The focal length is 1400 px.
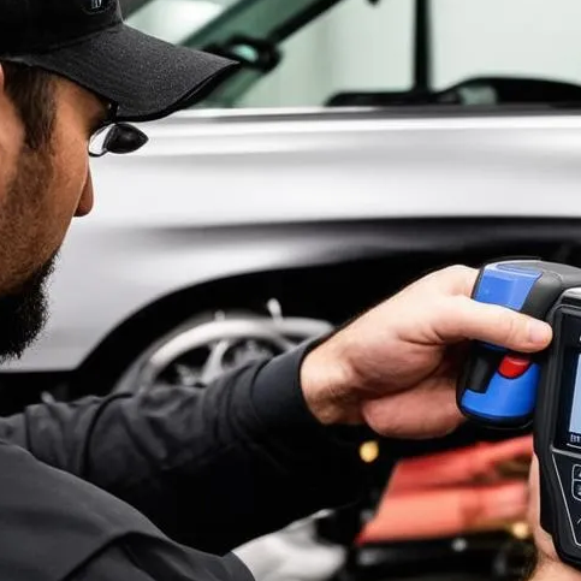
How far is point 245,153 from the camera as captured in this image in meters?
2.15

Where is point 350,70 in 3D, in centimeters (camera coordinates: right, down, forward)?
(29, -104, 665)

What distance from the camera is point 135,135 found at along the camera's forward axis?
1224 mm

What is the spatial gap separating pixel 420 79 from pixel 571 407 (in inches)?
88.8

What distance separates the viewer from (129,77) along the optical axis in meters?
1.01

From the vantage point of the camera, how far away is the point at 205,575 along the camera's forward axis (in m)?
0.78

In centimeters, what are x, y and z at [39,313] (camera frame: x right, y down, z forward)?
(-19, 2, 107)

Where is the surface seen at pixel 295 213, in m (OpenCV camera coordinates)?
(0.01, -0.11, 2.05)

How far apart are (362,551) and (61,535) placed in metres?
1.93

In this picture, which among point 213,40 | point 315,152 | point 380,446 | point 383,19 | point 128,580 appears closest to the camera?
point 128,580

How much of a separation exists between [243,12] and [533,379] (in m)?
1.57

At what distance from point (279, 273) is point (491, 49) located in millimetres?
5467

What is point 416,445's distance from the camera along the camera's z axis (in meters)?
1.52

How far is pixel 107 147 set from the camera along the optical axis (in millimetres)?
1216

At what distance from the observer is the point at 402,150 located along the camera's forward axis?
75.2 inches

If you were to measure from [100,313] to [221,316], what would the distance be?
216 mm

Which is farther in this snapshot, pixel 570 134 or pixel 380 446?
pixel 570 134

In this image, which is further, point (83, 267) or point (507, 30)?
point (507, 30)

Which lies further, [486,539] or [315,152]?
[486,539]

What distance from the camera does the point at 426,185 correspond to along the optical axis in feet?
6.08

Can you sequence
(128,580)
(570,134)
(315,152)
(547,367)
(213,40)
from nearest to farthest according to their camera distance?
(128,580), (547,367), (570,134), (315,152), (213,40)

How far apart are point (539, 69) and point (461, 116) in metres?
6.23

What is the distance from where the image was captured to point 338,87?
6334 mm
